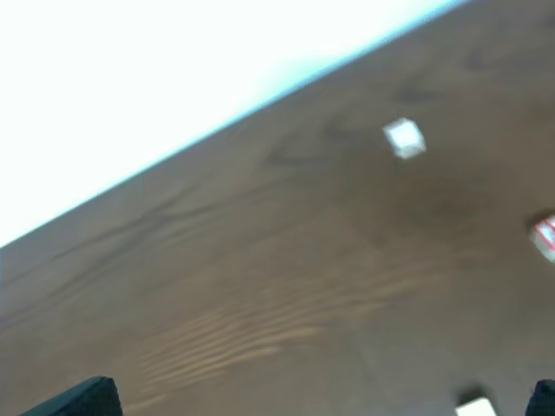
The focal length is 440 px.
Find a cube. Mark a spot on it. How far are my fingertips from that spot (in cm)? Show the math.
Where the fingertips would meet: at (313, 402), depth ≈ 9.5 cm
Cube: at (404, 135), depth ≈ 53.0 cm
Forward = object depth − fingertip depth = 53.0 − 9.5 = 43.5 cm
Right of the fingertips ≈ 10.4 cm
Down from the fingertips ≈ -16.5 cm
Total distance = √(forward² + right² + down²) = √(43.5² + 10.4² + (-16.5)²) = 47.7 cm
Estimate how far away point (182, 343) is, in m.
0.570
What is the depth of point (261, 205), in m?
0.601
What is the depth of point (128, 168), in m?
0.699
